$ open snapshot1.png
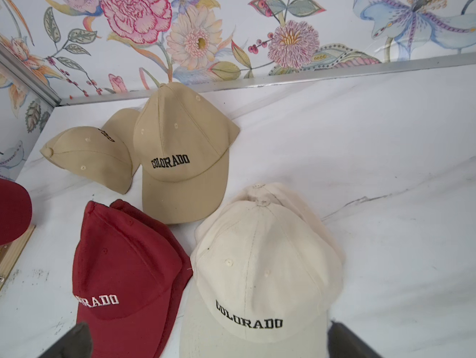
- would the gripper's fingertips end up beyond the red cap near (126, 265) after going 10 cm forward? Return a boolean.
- false
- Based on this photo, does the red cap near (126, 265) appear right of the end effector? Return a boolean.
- false
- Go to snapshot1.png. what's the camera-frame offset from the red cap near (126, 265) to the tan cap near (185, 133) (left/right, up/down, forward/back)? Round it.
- 7 cm to the right; 18 cm up; 9 cm forward
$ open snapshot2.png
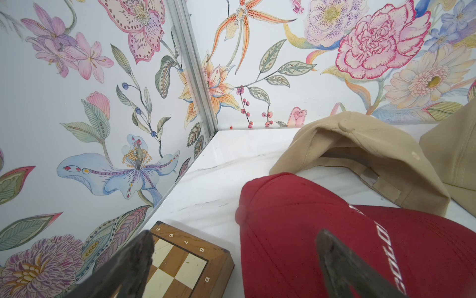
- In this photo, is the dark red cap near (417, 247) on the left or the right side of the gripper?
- right
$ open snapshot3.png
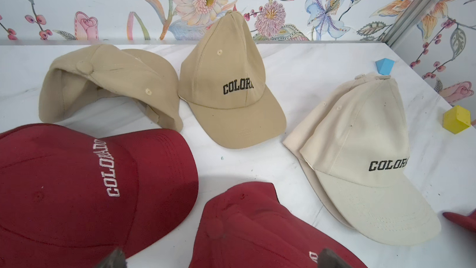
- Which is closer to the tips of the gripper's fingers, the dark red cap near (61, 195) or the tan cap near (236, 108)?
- the dark red cap
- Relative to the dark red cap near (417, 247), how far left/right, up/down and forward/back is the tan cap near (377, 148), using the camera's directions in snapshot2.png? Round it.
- 2 cm to the left; 8 cm up; 2 cm forward
